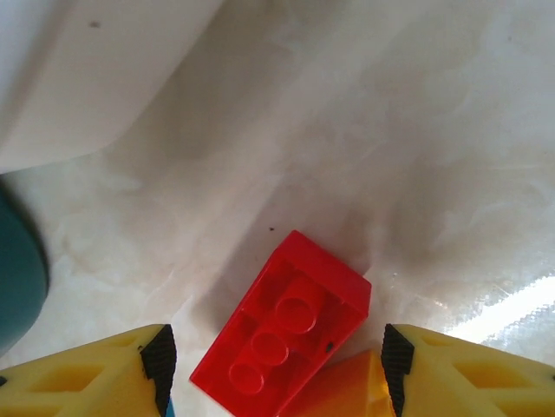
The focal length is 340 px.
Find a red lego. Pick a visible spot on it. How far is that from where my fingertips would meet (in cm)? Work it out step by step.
Where the fingertips would meet: pixel (279, 341), depth: about 9.3 cm
Red lego: pixel (286, 321), depth: about 10.4 cm
Ahead = object depth - fingertip depth = 10.4 - 9.3 = 1.1 cm
Right of the fingertips: about 0.2 cm
Down from the fingertips: about -0.2 cm
Straight-line distance = sqrt(ahead^2 + right^2 + down^2) = sqrt(1.1^2 + 0.2^2 + (-0.2)^2) = 1.1 cm
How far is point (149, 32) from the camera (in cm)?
8.3
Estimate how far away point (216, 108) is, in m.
0.12
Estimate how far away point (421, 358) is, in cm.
7.1
